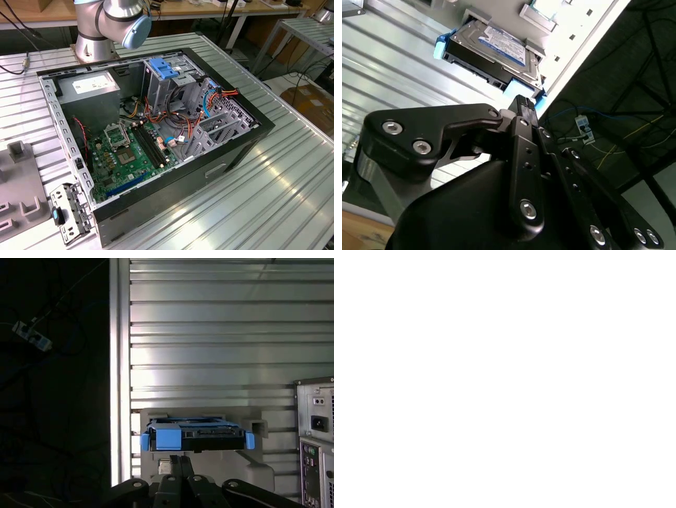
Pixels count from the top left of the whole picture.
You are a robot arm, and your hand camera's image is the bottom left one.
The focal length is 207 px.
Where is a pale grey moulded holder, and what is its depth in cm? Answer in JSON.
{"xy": [261, 471], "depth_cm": 22.7}
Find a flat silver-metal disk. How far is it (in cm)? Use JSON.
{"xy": [196, 438], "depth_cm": 21.8}
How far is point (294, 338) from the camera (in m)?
0.384
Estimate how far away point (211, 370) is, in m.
0.378
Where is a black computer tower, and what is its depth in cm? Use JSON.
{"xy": [316, 435], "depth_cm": 34.4}
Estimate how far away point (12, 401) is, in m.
1.156
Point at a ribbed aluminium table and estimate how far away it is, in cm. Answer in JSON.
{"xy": [224, 326], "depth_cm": 38.2}
